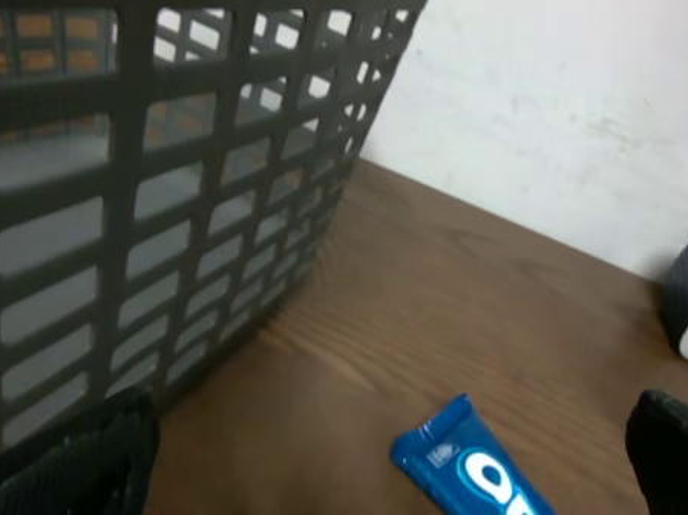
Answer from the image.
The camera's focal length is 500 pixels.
Estimate the sideways and vertical offset of the blue Oreo pack at (449, 454) from the gripper's line of sight. Use centimetres. Reply in plain English.
Move 3.4 cm to the right and 15.6 cm down.
Which way must you shift to be aligned with the grey basket at (138, 100): left or right? Reply in plain English.
I'm going with left.
how much further forward from the fingertips to the grey basket at (138, 100)
Use centimetres. Reply in plain English.
The grey basket at (138, 100): 4.9 cm.
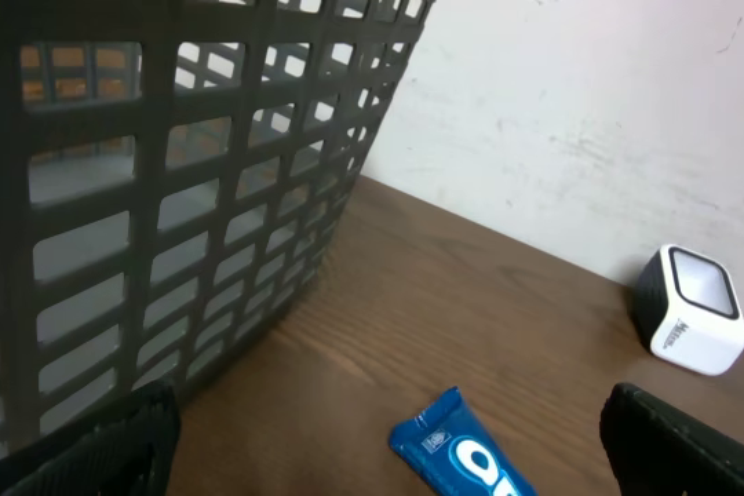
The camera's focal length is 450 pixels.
Estimate the sideways and vertical offset of the blue Oreo pack at (444, 442) from the gripper's line of sight. Use centimetres. Reply in plain English.
Move 3.5 cm to the right and 15.4 cm down.
Which way must you shift to be aligned with the grey basket at (161, 123): left or right? Reply in plain English.
I'm going with left.
how much further forward from the fingertips to the blue Oreo pack at (444, 442)
Use centimetres. Reply in plain English.
The blue Oreo pack at (444, 442): 12.2 cm.
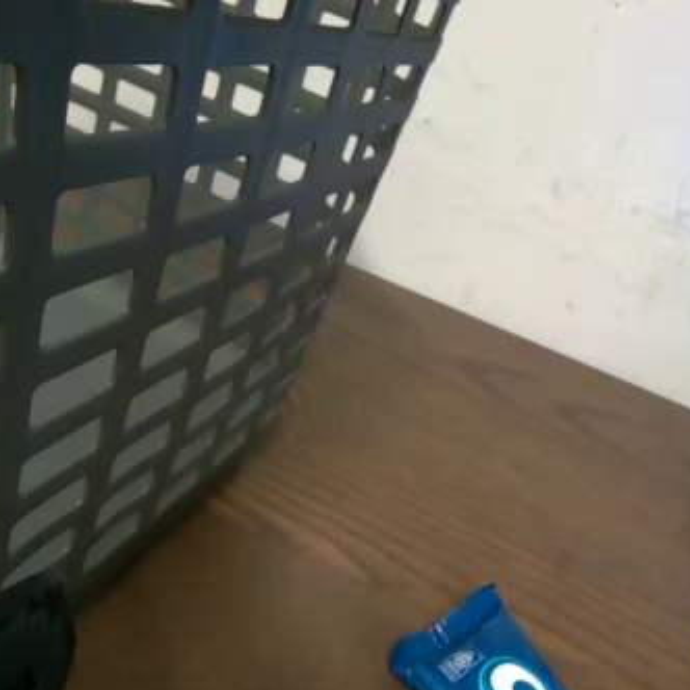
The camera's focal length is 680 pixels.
Estimate the sideways and vertical offset of the blue Oreo pack at (468, 664) from the gripper's line of sight. Use centimetres. Reply in plain English.
Move 3.4 cm to the right and 15.3 cm down.
how much further forward from the fingertips to the blue Oreo pack at (468, 664)
Use centimetres. Reply in plain English.
The blue Oreo pack at (468, 664): 12.3 cm.
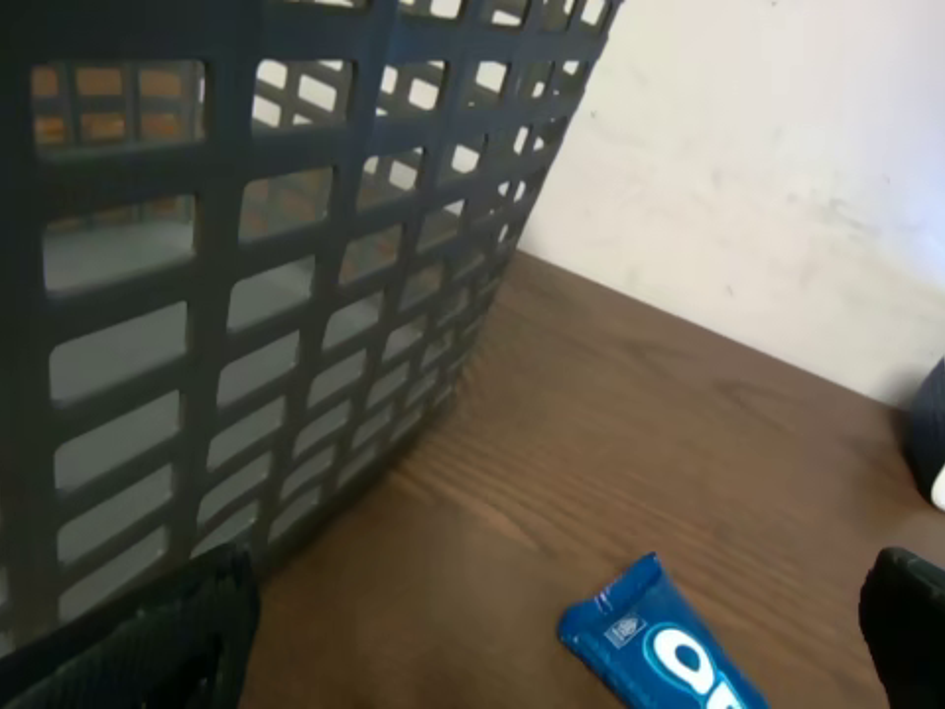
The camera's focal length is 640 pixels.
Estimate the sideways and vertical offset of the blue Oreo pack at (636, 633) from the gripper's line of sight. Use centimetres. Reply in plain English.
Move 3.5 cm to the right and 15.4 cm down.
how much further forward from the fingertips to the grey basket at (233, 176)
Use centimetres. Reply in plain English.
The grey basket at (233, 176): 4.8 cm.
